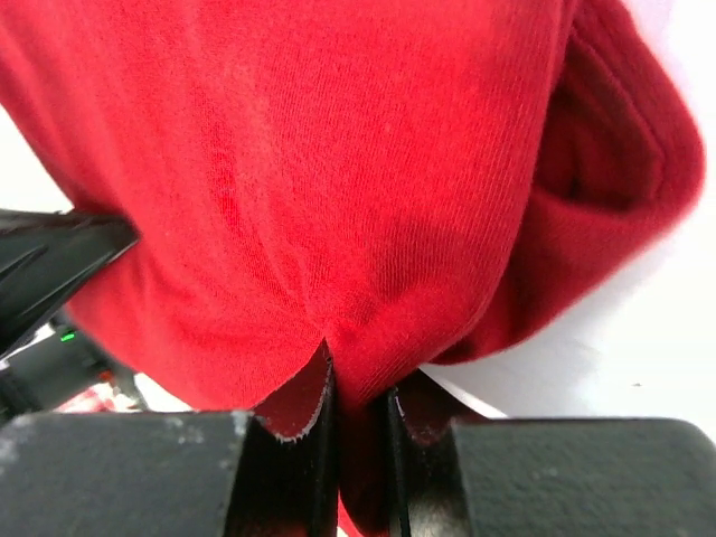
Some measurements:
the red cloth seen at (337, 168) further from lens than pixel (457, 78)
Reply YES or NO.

YES

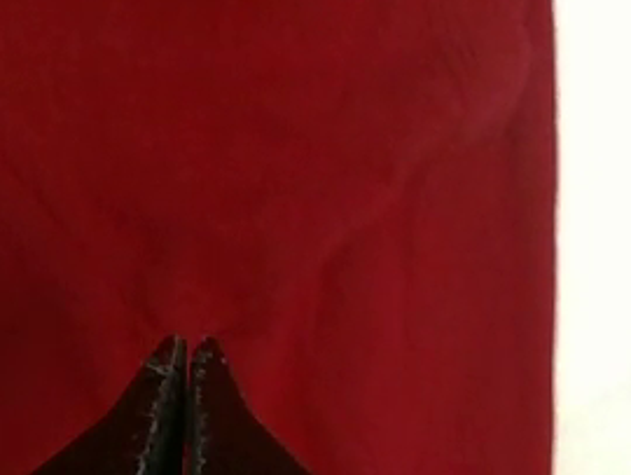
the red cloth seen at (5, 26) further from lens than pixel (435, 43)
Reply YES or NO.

NO

